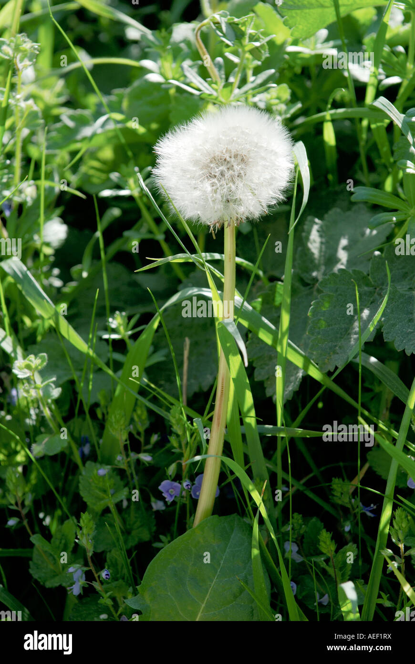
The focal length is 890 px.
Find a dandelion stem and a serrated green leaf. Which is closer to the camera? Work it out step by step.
Dandelion stem: at (219, 391), depth ≈ 32.4 cm
Serrated green leaf: at (339, 317), depth ≈ 36.3 cm
Compare the depths: 32.4 < 36.3
Answer: dandelion stem
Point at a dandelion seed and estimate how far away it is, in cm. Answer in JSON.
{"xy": [225, 165], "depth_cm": 30.7}
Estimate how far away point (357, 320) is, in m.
0.36
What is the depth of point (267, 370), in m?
0.38
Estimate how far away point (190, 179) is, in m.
0.31
